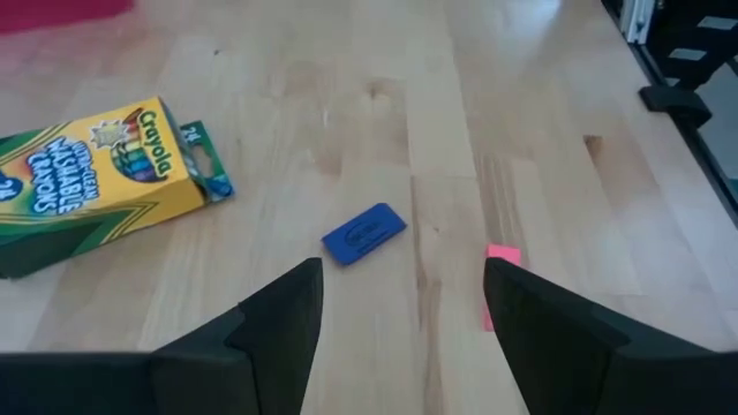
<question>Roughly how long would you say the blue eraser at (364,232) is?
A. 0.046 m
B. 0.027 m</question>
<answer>A</answer>
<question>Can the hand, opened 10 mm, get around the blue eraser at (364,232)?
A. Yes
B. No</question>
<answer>B</answer>
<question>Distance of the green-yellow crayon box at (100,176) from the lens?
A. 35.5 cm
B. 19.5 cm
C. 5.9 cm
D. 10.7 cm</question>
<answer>B</answer>
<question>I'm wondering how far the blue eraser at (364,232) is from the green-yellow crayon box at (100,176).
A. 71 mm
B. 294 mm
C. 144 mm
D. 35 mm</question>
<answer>C</answer>
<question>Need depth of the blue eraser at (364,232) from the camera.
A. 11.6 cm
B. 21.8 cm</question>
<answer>B</answer>
